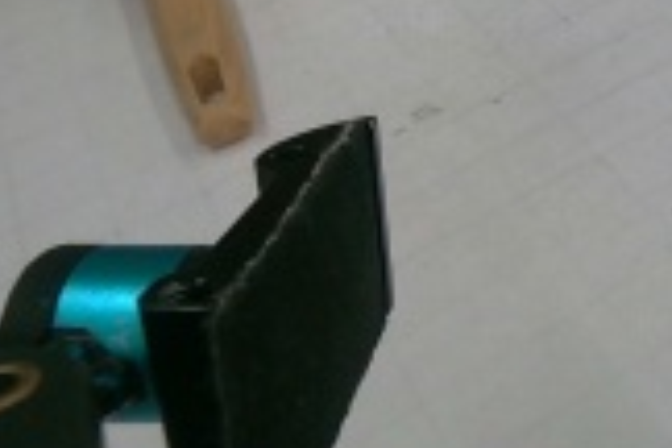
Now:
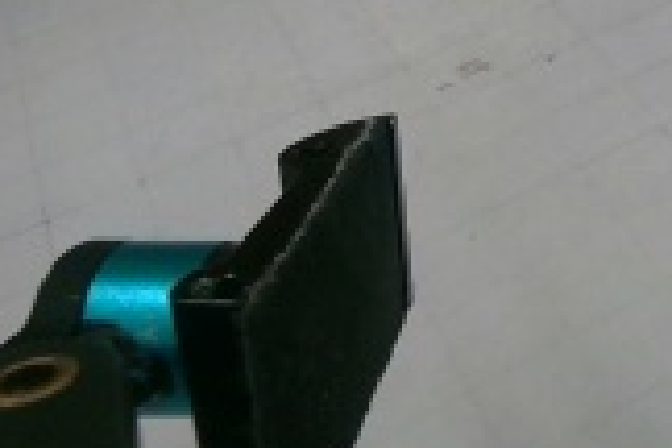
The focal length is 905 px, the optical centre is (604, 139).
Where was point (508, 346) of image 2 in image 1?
[456, 362]
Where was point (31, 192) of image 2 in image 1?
[13, 248]
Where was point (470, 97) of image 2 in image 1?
[423, 139]
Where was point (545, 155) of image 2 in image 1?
[492, 188]
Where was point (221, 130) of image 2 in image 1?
[192, 182]
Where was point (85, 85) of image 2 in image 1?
[63, 147]
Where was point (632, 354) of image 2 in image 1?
[571, 363]
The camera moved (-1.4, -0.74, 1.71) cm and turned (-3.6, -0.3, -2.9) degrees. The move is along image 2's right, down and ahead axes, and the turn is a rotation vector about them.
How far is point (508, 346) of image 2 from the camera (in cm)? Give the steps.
Same point in image 1: (456, 362)
Lens distortion: small
Corrected for the turn = (456, 362) rotated by (3.6, 0.3, 2.9) degrees = (453, 295)
Disparity in x = 453 − 508 = -55 px
Pixels from centre = 453 − 604 = -151 px
Depth = (focal length × move right − pixels from centre × move ahead) / disparity = (905 × (-1.4) − (-151) × 1.71) / (-55) = (-1267 − (-258.21)) / (-55) = -1008.79 / (-55) = 18.3 cm
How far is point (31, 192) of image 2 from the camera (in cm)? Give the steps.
Same point in image 1: (13, 248)
Lens distortion: small
Corrected for the turn = (13, 248) rotated by (3.6, 0.3, 2.9) degrees = (19, 161)
Disparity in y = 161 − 192 = -31 px
Pixels from centre = 161 − 139 = 22 px
Depth = (focal length × move down − pixels from centre × move ahead) / disparity = (905 × (-0.74) − 22 × 1.71) / (-31) = (-669.7 − 37.62) / (-31) = -707.32 / (-31) = 22.8 cm
